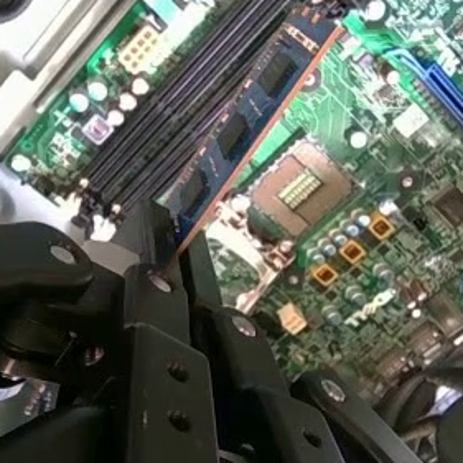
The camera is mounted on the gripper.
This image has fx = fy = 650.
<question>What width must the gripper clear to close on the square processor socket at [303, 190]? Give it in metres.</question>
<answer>I'd estimate 0.039 m.</answer>
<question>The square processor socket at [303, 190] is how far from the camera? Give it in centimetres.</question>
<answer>The depth is 32.2 cm.</answer>
